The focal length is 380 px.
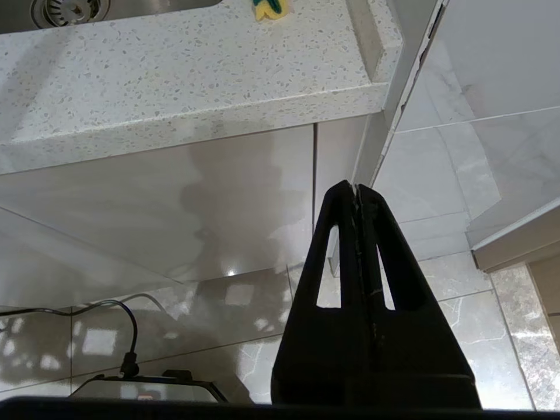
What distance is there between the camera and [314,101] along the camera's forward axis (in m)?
0.302

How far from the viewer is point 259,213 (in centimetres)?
60.8

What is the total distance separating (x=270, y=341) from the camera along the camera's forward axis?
3.443ft

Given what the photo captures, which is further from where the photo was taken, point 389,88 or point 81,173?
point 81,173

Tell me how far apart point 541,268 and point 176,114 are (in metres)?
1.081

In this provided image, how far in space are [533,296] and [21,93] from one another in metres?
1.241

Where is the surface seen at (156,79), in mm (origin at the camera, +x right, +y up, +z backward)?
(-96, 104, -311)

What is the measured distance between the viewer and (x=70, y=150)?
32.3 cm

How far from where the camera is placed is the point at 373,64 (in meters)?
0.282

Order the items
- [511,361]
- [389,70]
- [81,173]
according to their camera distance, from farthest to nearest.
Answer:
[511,361], [81,173], [389,70]

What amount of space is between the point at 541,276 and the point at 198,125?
1.078 meters

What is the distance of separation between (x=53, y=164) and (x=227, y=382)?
86.9cm

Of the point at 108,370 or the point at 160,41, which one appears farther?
the point at 108,370

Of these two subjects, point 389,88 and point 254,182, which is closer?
point 389,88

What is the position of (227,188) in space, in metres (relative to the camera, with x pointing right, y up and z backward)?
(-0.064, 0.027, -0.493)

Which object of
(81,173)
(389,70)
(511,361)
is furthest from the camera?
(511,361)

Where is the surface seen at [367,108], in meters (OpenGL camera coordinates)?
(0.077, 0.089, -0.324)

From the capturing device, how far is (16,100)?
31.5cm

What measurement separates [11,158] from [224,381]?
0.884 metres

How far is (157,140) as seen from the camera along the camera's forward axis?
32.9 centimetres

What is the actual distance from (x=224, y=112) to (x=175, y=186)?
0.189 metres

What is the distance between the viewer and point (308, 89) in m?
0.295

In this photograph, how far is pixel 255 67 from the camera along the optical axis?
0.305m
